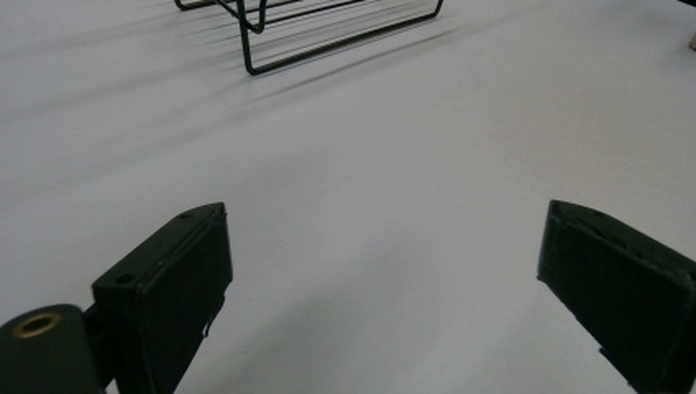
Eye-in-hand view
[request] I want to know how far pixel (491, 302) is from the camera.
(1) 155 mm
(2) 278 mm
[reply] 1
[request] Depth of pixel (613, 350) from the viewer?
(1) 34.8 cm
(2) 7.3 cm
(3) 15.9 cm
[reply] 2
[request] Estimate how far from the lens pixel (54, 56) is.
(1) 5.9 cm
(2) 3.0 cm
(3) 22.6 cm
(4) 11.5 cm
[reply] 3
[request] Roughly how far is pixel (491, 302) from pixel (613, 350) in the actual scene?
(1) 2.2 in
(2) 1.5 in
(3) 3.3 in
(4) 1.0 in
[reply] 3
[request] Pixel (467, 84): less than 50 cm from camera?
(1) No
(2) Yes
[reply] 2
